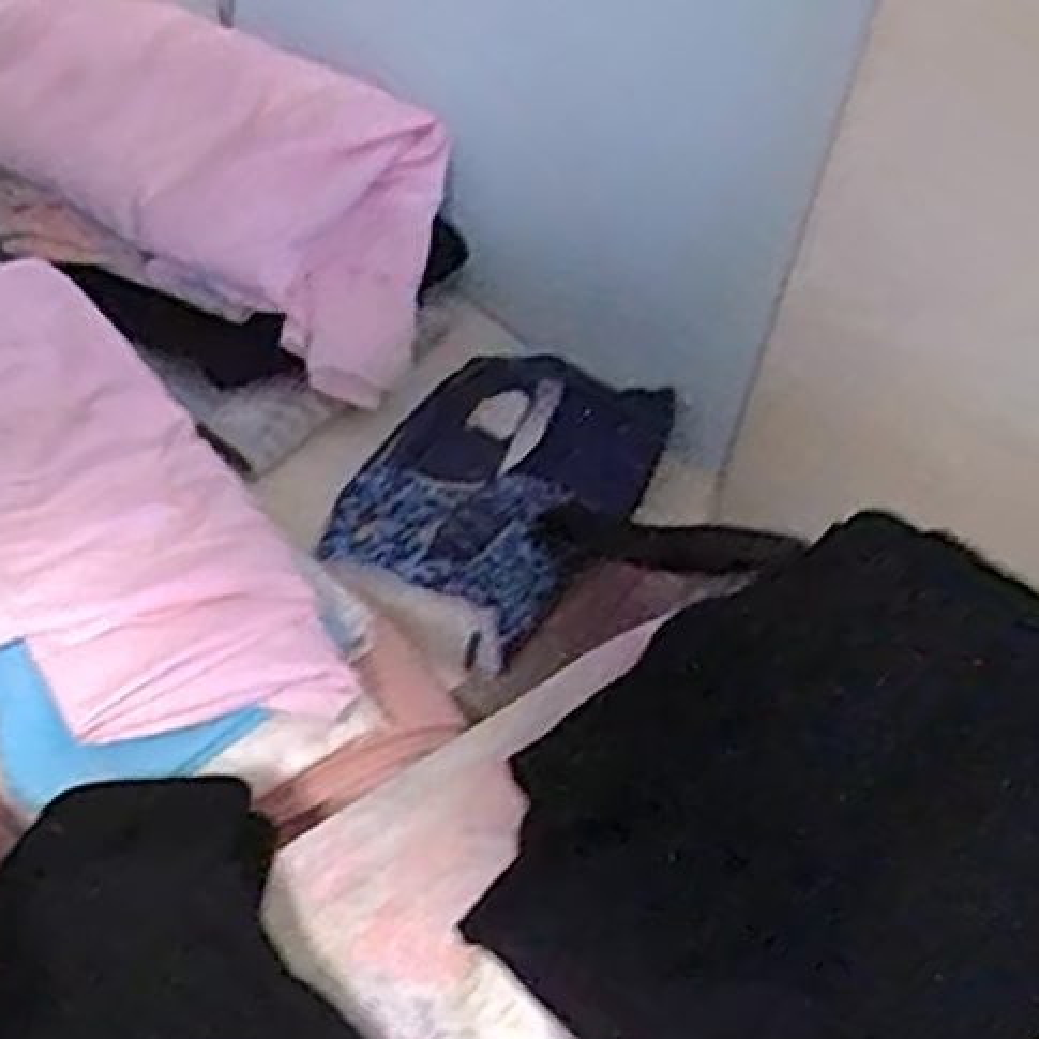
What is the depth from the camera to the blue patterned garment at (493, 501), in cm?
67.3
